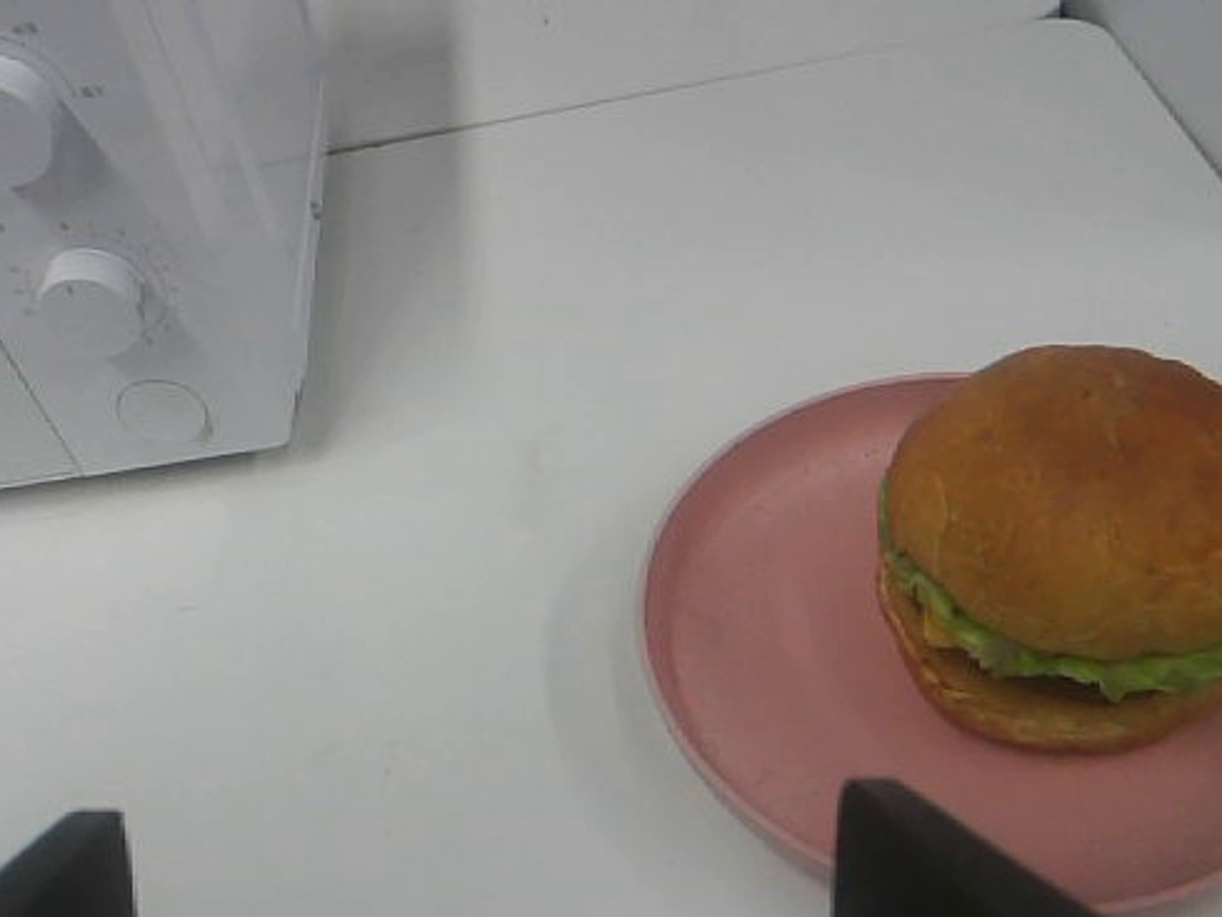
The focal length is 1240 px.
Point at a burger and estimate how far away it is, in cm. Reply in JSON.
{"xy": [1073, 513], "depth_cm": 32.6}
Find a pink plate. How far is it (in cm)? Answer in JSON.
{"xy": [790, 698], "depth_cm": 41.4}
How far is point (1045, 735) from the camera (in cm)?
37.5
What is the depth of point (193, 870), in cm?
42.5
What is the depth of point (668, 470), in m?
0.496
